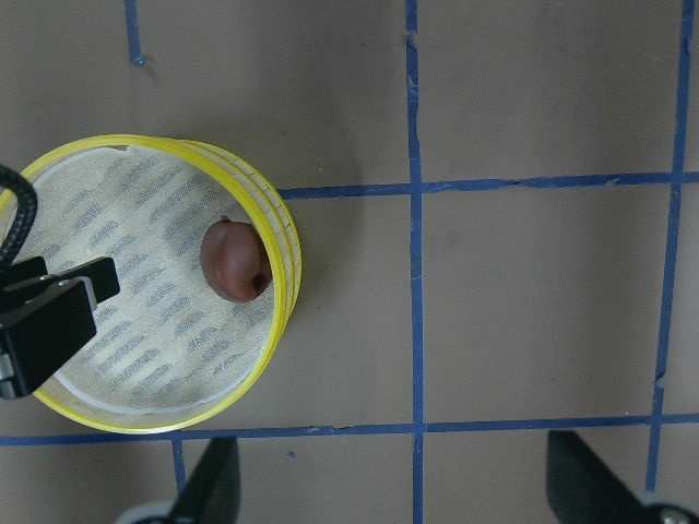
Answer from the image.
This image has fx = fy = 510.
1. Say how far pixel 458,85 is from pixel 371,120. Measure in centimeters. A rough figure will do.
8 centimeters
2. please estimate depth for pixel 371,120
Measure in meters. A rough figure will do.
0.45 meters
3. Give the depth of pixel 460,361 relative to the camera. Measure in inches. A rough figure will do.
20 inches
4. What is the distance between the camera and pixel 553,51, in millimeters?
438 millimeters
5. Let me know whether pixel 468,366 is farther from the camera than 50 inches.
No
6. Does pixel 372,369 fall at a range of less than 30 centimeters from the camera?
No
